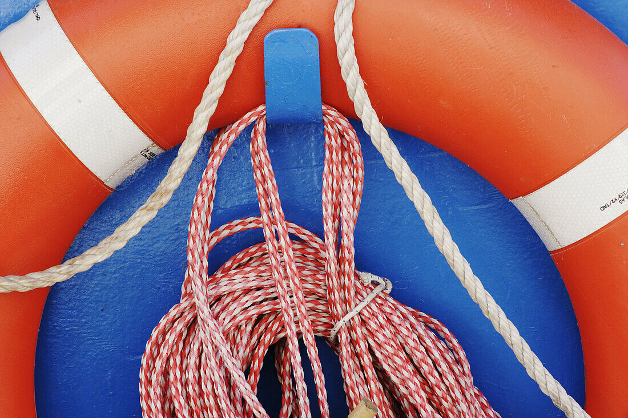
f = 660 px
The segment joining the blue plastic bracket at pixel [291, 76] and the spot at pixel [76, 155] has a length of 17 centimeters.
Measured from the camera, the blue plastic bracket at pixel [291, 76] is 48 centimeters away.
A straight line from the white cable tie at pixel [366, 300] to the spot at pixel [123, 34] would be 27 centimeters long.
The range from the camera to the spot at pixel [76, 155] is 49 centimeters.
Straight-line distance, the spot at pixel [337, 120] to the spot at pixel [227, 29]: 11 centimeters.
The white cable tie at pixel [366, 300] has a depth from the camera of 52 centimeters.
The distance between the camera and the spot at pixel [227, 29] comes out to 47 centimeters.
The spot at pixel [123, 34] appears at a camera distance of 47 centimeters.
